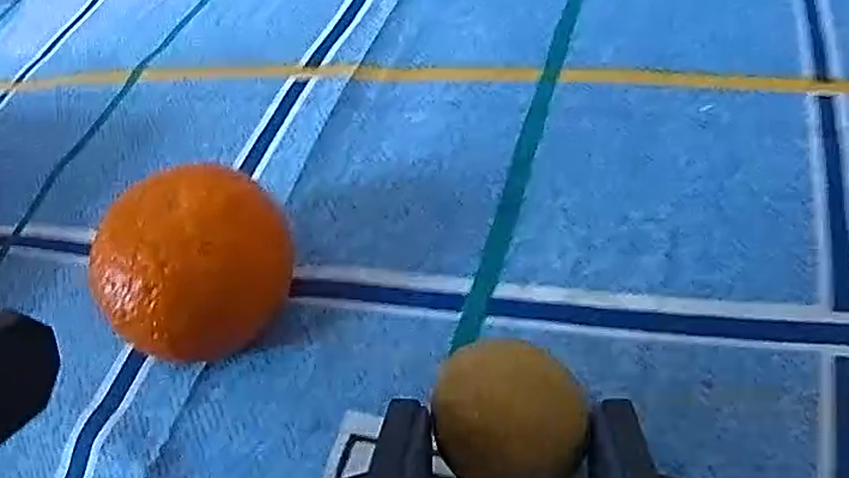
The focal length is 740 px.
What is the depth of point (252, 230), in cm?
14.7
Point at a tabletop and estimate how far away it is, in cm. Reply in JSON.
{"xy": [735, 198], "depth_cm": 16.6}
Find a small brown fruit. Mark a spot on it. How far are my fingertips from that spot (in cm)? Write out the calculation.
Where the fingertips would meet: at (509, 433), depth ~ 12.9 cm
Small brown fruit: at (510, 416), depth ~ 11.1 cm
Forward = object depth - fingertip depth = 11.1 - 12.9 = -1.8 cm
Right of the fingertips ~ 0.0 cm
Down from the fingertips ~ -0.8 cm
Distance = sqrt(forward**2 + right**2 + down**2) = sqrt((-1.8)**2 + 0.0**2 + (-0.8)**2) = 2.0 cm
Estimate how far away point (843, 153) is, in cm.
17.0
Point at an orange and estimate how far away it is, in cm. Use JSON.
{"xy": [193, 260], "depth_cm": 13.8}
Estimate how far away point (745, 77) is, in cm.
19.5
